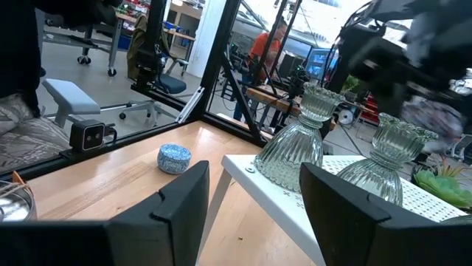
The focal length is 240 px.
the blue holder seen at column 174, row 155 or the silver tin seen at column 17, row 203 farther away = blue holder
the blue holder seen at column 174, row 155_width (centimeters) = 6
